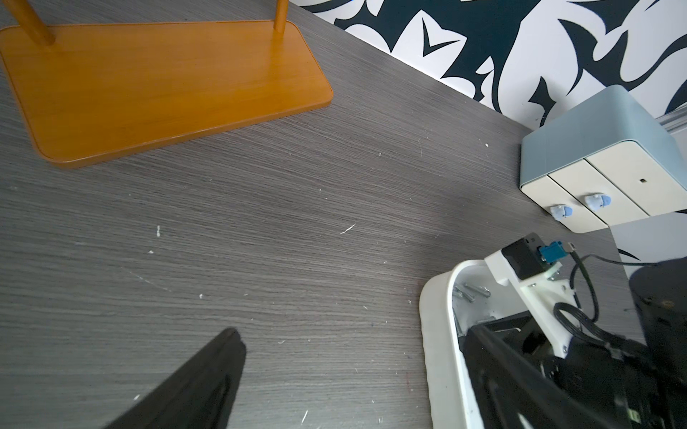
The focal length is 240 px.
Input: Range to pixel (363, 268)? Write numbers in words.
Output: Twenty-nine centimetres.
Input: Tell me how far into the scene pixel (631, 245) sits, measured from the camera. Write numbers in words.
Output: Fifty-eight centimetres.
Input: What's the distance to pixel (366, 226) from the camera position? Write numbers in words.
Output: Thirty-one centimetres.
